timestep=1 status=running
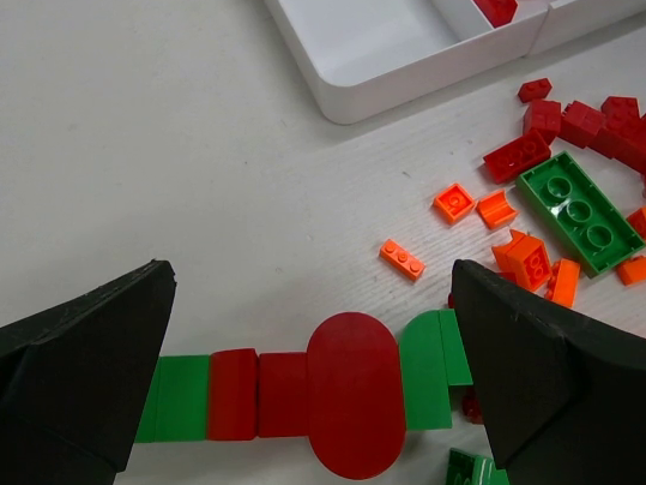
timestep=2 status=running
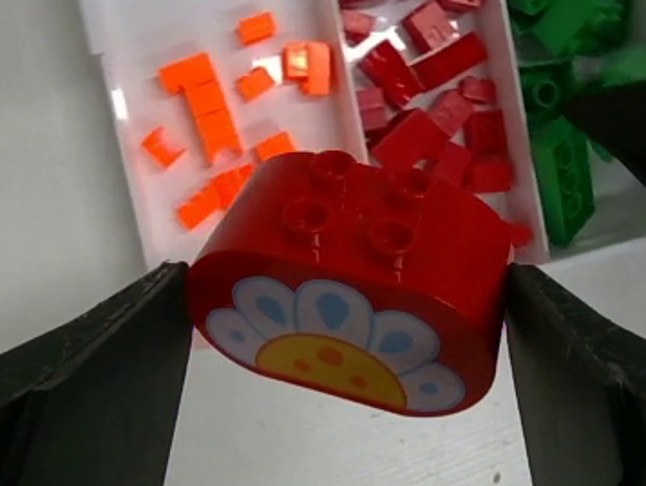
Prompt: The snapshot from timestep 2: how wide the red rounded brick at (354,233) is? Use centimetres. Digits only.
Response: 5.7

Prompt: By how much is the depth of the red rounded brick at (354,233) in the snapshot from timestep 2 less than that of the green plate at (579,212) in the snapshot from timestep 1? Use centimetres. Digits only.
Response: 11.8

